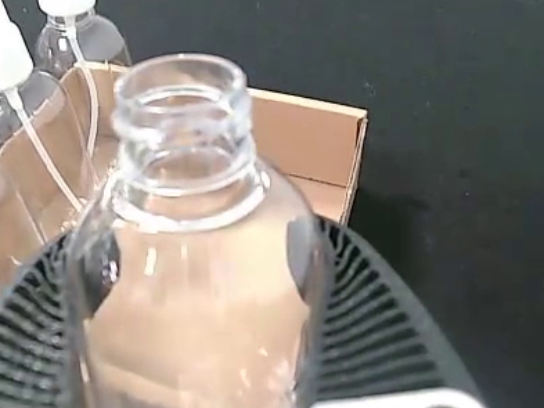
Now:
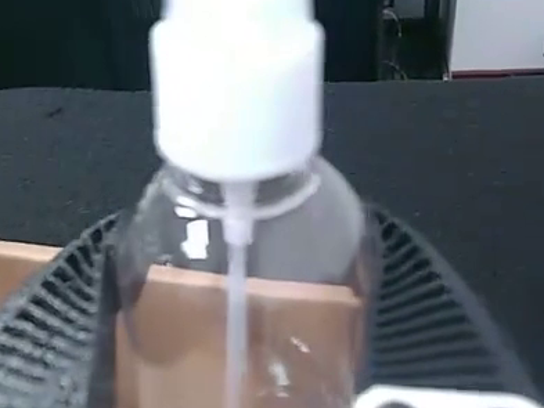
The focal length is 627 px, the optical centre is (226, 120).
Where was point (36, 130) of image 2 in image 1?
[174, 0]
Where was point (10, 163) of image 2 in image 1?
[160, 22]
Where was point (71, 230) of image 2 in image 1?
hidden
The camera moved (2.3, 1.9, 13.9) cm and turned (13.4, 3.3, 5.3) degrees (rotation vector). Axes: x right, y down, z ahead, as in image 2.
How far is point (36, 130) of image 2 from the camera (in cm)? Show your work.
In image 1: (174, 0)
Lens distortion: small
Without the rotation = (174, 0) rotated by (-13.4, -3.3, -5.3) degrees = (134, 155)
Shift in x = 134 - 36 = 98 px
Pixels from centre = 134 - 226 = -92 px
Depth = (focal length * move right - pixels from centre * move ahead) / shift = (627 * 2.3 - (-92) * 13.9) / 98 = (1442.1 - (-1278.8)) / 98 = 2720.9 / 98 = 27.8 cm
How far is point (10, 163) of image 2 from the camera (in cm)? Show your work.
In image 1: (160, 22)
Lens distortion: small
Without the rotation = (160, 22) rotated by (-13.4, -3.3, -5.3) degrees = (122, 177)
Shift in x = 122 - 10 = 112 px
Pixels from centre = 122 - 226 = -104 px
Depth = (focal length * move right - pixels from centre * move ahead) / shift = (627 * 2.3 - (-104) * 13.9) / 112 = (1442.1 - (-1445.6)) / 112 = 2887.7 / 112 = 25.8 cm
